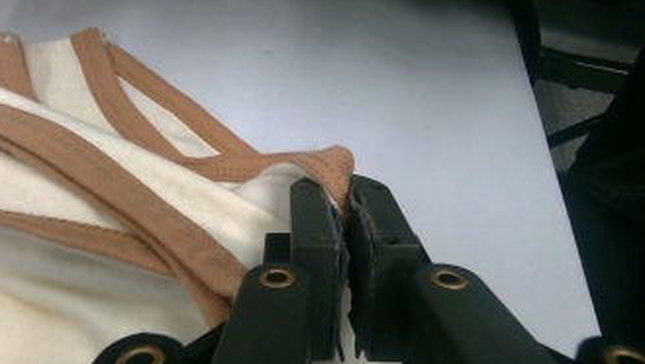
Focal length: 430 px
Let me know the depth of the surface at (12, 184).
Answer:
5.0 inches
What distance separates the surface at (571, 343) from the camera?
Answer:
5.7 inches
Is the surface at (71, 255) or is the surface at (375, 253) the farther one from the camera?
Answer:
the surface at (71, 255)
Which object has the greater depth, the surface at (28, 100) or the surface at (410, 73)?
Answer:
the surface at (410, 73)
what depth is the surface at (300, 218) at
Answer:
3.6 inches
